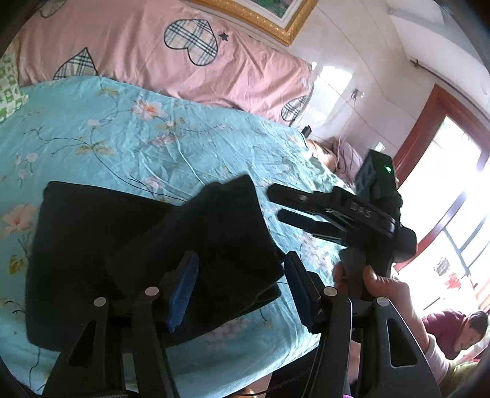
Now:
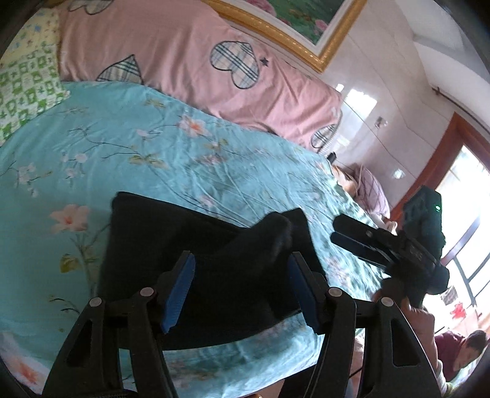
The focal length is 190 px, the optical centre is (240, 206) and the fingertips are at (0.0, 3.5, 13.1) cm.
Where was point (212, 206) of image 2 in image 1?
[159, 187]
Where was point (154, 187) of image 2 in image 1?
[97, 175]
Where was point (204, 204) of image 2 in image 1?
[149, 186]
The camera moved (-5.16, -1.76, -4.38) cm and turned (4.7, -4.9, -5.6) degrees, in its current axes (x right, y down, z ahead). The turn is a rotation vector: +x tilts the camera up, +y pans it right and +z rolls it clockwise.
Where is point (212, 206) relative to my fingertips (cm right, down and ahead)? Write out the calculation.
Same point in image 1: (159, 187)
Lens distortion: too large to triangulate
Depth ≈ 33.0 cm
Right of the camera = (x - centre x) * depth / focal length = (212 - 240) * 33.0 / 190 = -4.9 cm
Down from the camera = (y - centre y) * depth / focal length = (206 - 206) * 33.0 / 190 = 0.0 cm
From the fingertips = (right, down, depth) - fingertips = (-4.9, 0.0, 33.0) - (0.0, 3.5, 13.1) = (-4.9, -3.5, 19.9) cm
Would closing now pinch that exact spot? no
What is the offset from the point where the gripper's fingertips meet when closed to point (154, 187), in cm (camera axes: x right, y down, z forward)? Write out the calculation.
Same point in image 1: (97, 175)
Lens distortion: too large to triangulate
Depth ≈ 29.3 cm
Right of the camera ≈ -14.5 cm
Down from the camera ≈ -3.1 cm
From the fingertips = (right, down, depth) - fingertips = (-14.5, -3.1, 29.3) - (0.0, 3.5, 13.1) = (-14.5, -6.6, 16.2) cm
Would closing now pinch that exact spot? no
